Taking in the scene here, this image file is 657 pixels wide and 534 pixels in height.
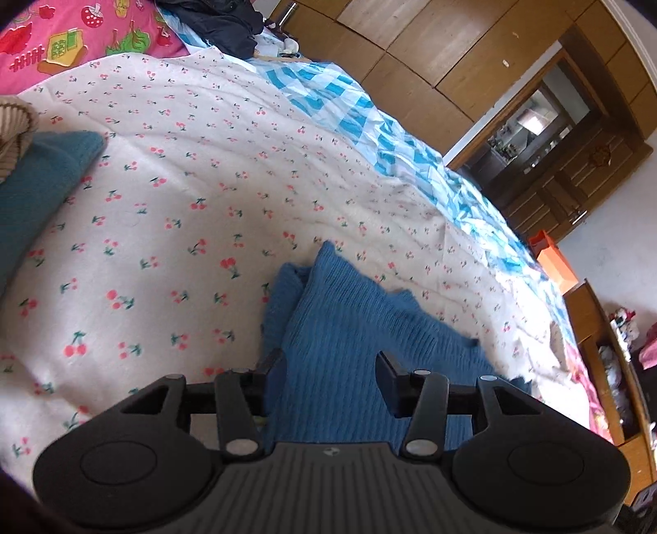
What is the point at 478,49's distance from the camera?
1.45 m

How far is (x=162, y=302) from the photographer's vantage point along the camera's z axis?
17.6cm

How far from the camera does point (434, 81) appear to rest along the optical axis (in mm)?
1705

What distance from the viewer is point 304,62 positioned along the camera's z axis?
884mm

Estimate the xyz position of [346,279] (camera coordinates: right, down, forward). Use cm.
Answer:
(1.4, -0.5, 27.4)

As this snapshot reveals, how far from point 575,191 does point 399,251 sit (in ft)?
9.10

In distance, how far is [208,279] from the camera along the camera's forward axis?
0.681ft

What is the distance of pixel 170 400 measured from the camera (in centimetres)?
7.5

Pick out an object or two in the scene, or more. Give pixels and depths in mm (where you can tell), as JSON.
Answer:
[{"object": "blue-white checked quilt", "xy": [369, 123]}, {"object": "teal knit garment", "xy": [37, 197]}, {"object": "cherry-print sheet", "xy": [184, 197], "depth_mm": 230}, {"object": "blue ribbed knit garment", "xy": [361, 329], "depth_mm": 257}, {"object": "pink printed pillow", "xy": [77, 33]}]

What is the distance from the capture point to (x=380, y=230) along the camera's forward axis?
1.325 feet

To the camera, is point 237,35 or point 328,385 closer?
point 328,385

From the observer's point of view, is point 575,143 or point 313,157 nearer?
point 313,157

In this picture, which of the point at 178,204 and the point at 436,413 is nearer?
the point at 436,413

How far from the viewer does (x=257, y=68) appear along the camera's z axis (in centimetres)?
52.1

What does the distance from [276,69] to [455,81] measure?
1.73 metres

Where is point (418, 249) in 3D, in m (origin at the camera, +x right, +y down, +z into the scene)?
(0.124, -0.051, 0.421)

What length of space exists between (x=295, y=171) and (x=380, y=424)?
0.979ft

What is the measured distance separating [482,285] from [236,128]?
1.507 ft
